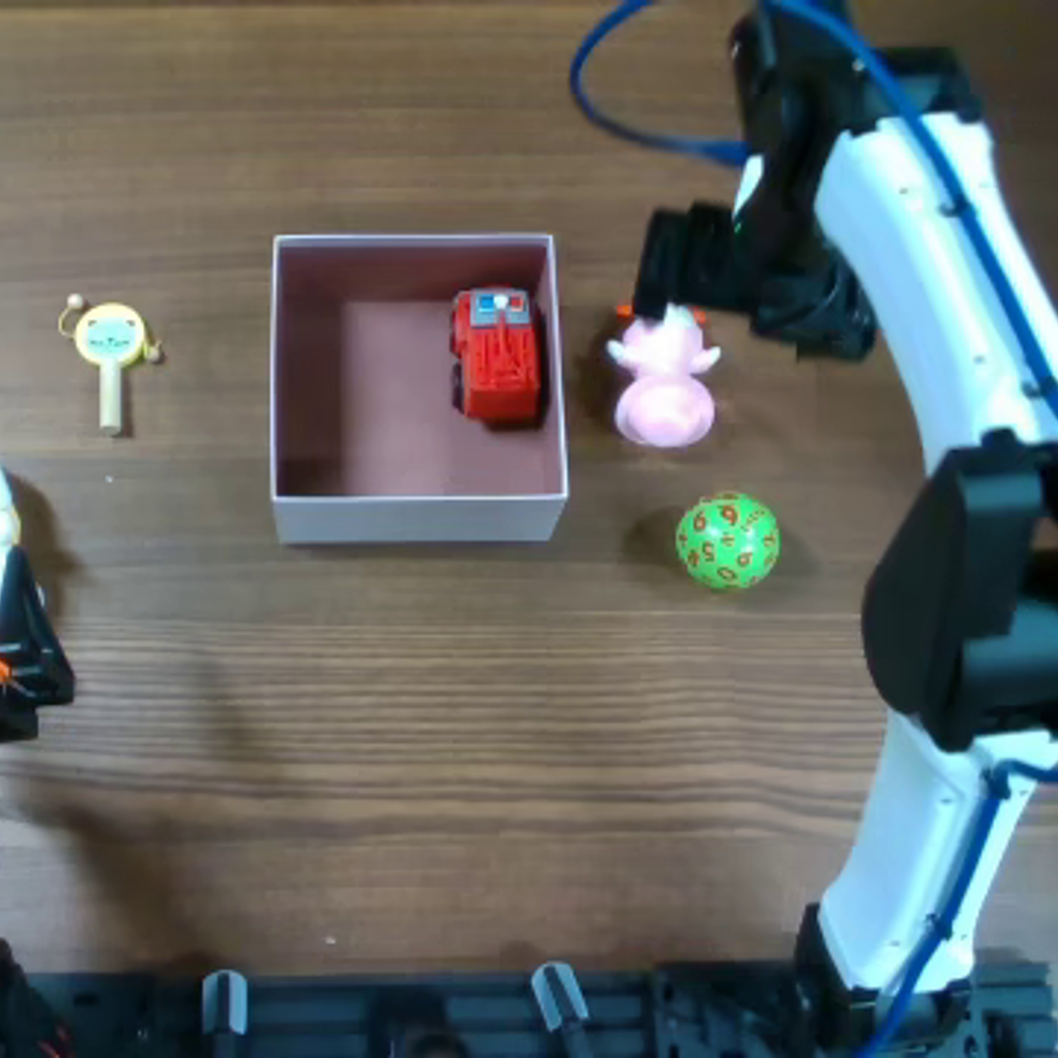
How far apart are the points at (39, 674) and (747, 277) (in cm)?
44.6
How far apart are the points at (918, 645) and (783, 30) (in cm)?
33.7
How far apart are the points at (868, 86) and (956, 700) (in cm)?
27.7
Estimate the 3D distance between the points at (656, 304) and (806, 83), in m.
0.205
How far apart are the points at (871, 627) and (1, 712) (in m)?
0.422
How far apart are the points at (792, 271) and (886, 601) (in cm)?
24.7
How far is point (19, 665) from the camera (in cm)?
70.4
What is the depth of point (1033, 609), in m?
0.519
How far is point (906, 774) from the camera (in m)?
0.592
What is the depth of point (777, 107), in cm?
62.3
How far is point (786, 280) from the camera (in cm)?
73.8
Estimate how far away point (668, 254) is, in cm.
80.8
